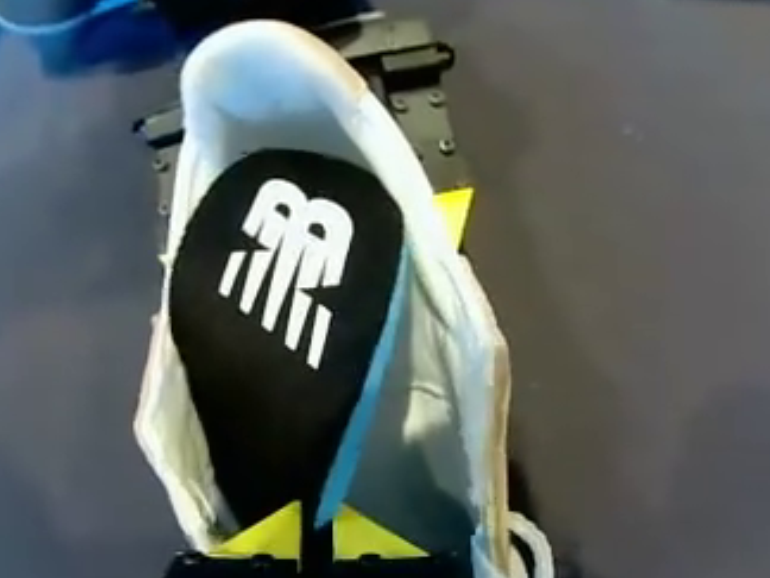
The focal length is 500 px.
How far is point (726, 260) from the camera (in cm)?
18.4
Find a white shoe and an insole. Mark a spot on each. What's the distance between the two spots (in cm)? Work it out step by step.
White shoe: at (262, 86), depth ≈ 13.0 cm
Insole: at (288, 284), depth ≈ 11.7 cm
Offset across the image ≈ 5.8 cm
Depth offset = 13.0 − 11.7 = 1.3 cm
Straight-line distance = √(offset across the image² + depth offset²) = √(5.8² + 1.3²) = 5.9 cm
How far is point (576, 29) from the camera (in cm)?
23.1
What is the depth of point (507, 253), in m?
0.210
